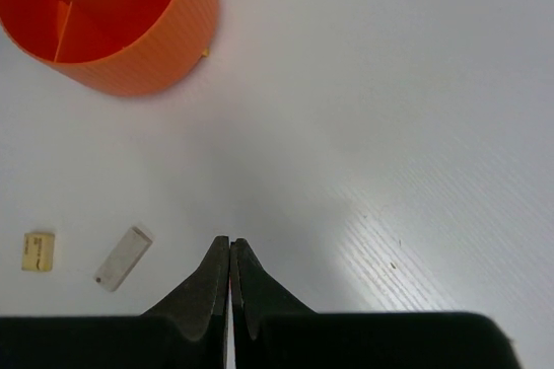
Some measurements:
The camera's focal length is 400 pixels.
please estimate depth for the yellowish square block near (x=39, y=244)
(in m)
0.345 meters
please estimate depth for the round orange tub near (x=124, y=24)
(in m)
0.298 meters
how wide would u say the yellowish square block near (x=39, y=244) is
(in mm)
25 millimeters
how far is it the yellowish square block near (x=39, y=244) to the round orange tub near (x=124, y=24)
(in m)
0.198 meters
